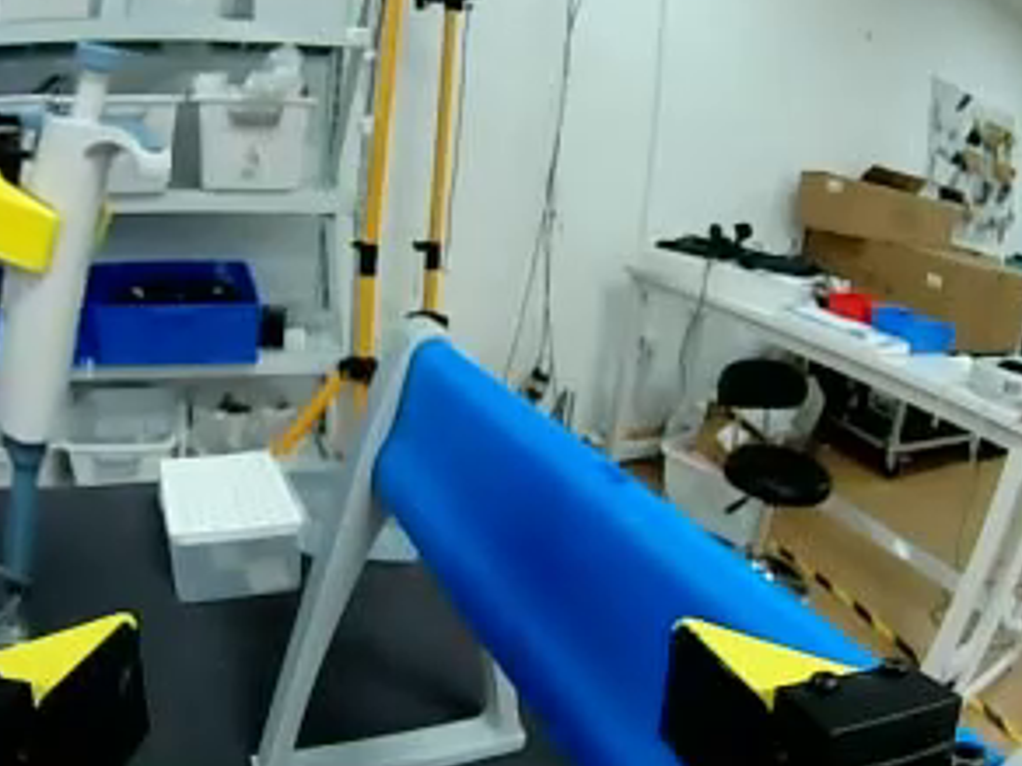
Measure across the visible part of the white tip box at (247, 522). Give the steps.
Physical size ≈ 10.7 cm
Opposite edges: (166, 534), (305, 515)
Size in the image = √((305 - 166)² + (534 - 515)²) = 140 px
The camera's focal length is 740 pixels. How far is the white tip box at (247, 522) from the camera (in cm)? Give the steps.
Distance from the camera = focal length × physical size / size in the image = 740 × 10.7 / 140 = 56.6 cm
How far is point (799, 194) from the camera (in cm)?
285.1
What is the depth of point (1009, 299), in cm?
247.7
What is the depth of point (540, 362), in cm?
276.9
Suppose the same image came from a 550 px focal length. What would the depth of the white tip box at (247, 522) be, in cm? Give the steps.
Distance from the camera = focal length × physical size / size in the image = 550 × 10.7 / 140 = 42.0 cm
